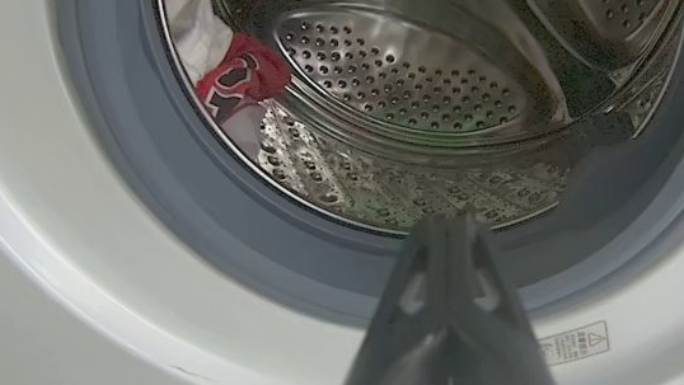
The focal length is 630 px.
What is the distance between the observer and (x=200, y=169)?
399 mm

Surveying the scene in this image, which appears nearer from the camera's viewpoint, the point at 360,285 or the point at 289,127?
the point at 360,285

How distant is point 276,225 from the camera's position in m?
0.418

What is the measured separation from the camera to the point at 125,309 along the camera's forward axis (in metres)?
0.424

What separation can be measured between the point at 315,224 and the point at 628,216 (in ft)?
0.671

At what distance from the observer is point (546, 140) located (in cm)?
70.7

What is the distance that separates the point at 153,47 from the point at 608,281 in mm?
297

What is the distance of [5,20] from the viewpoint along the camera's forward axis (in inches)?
13.32

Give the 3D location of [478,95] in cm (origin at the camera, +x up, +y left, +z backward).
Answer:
(11.2, -15.7, -71.8)

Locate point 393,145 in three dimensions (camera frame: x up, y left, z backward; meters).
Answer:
(0.056, -0.061, -0.762)

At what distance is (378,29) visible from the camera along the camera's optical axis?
695 mm

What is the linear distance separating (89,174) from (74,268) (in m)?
0.068

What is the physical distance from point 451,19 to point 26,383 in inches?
19.68

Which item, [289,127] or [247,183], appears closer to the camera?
[247,183]

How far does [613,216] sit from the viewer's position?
34.4 centimetres

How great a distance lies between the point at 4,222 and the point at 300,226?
0.545 ft

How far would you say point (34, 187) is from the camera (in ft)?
1.282

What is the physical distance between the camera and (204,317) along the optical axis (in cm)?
42.5

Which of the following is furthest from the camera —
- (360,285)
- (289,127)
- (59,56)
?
(289,127)

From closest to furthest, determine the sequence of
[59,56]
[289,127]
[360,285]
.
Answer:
1. [59,56]
2. [360,285]
3. [289,127]

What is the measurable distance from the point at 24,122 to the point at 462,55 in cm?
45.5

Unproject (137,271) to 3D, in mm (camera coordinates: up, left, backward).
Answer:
(-49, 123, -414)
